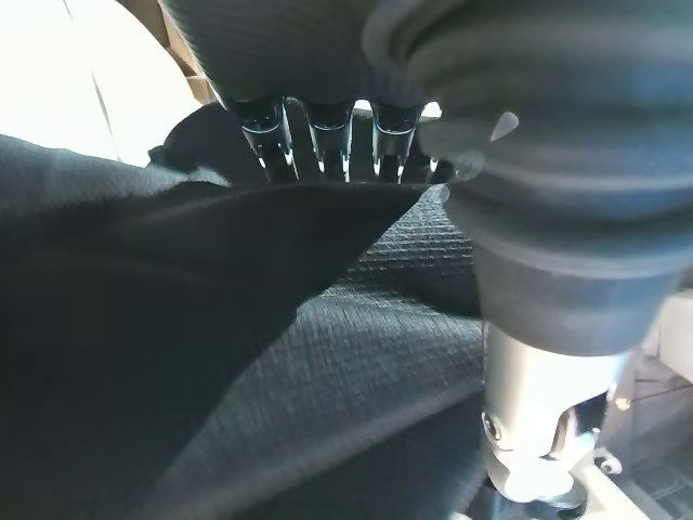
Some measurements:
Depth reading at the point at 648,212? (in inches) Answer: The distance between the lens and the point at 648,212 is 2.5 inches.
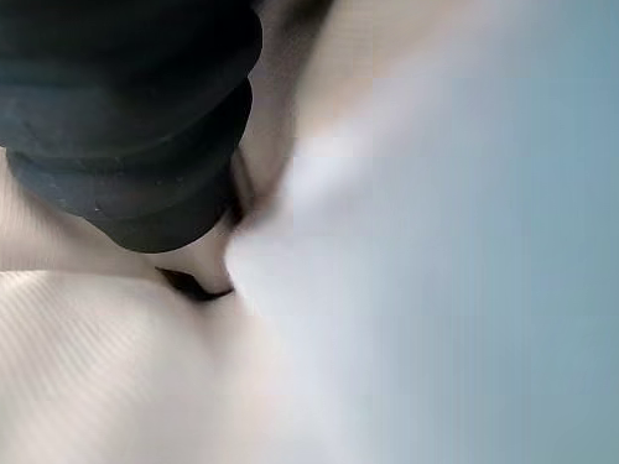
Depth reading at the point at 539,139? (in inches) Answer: The distance between the lens and the point at 539,139 is 3.4 inches.
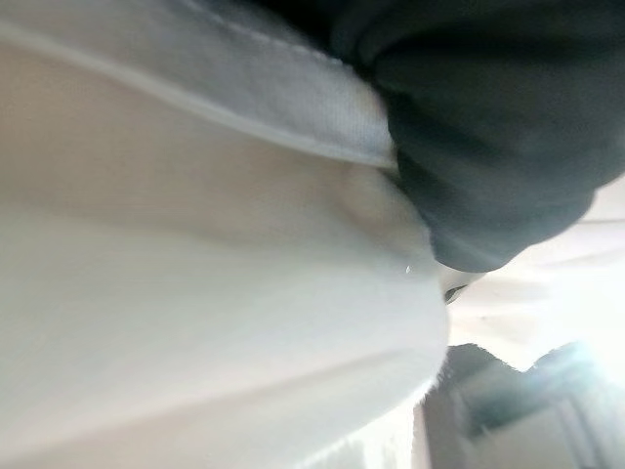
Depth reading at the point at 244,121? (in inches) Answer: The distance between the lens and the point at 244,121 is 2.5 inches.
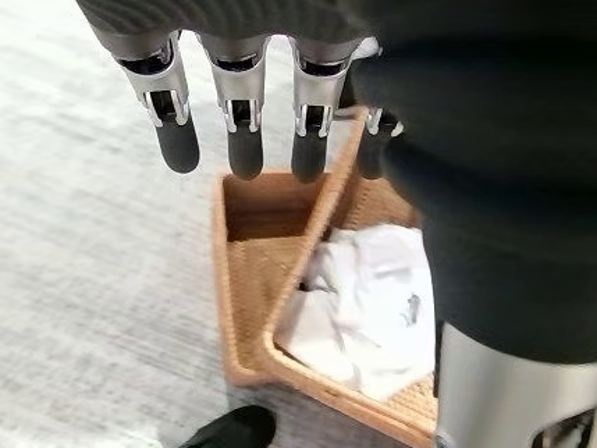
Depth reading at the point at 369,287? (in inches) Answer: The distance between the lens and the point at 369,287 is 19.4 inches.
